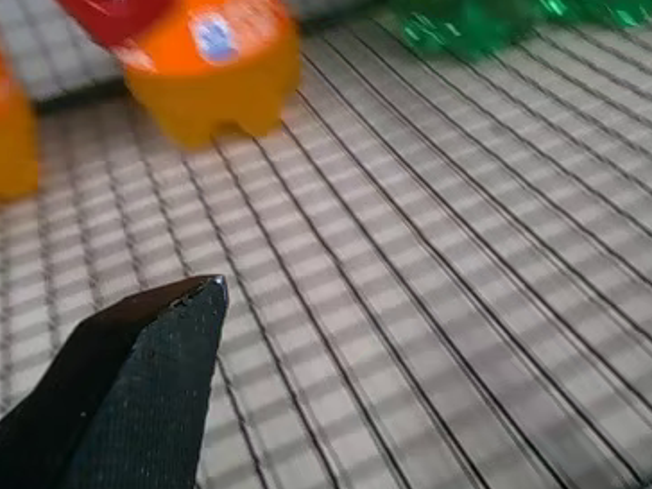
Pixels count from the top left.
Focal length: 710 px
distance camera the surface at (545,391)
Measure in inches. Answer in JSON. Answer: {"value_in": 5.5}
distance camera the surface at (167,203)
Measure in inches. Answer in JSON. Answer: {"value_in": 9.0}
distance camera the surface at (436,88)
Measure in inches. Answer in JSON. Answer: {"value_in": 10.0}
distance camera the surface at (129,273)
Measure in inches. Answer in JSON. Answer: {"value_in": 8.0}
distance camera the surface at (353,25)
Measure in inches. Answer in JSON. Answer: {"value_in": 12.4}
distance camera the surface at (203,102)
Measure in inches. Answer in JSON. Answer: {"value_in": 9.3}
